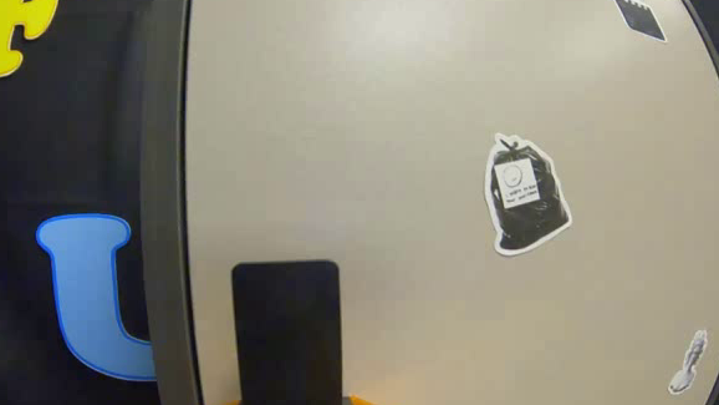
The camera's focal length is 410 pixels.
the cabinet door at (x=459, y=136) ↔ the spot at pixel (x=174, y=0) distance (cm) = 12.9
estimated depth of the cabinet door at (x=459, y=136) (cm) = 15.6
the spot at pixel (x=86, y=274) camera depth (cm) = 52.7
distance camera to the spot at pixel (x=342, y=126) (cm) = 14.5
